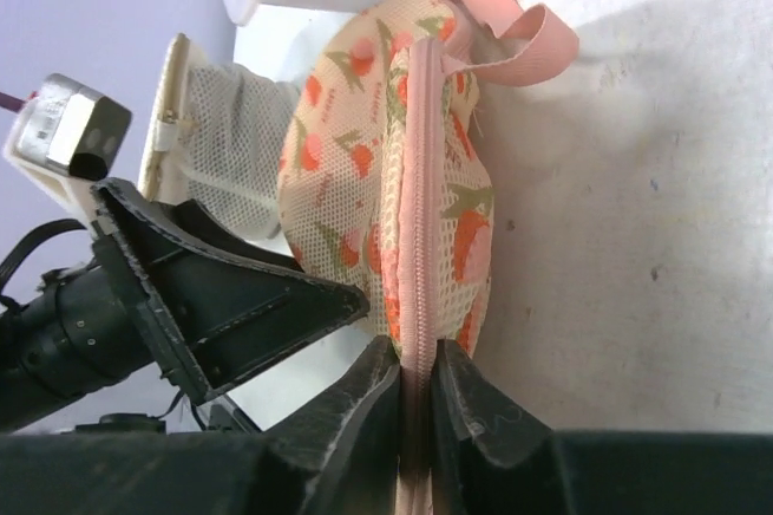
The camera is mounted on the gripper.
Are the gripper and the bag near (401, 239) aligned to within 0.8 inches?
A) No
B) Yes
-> A
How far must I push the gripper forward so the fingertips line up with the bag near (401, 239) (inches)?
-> 0.2 inches
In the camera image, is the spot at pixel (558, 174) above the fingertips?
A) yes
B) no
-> A
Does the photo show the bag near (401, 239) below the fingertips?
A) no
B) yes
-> A
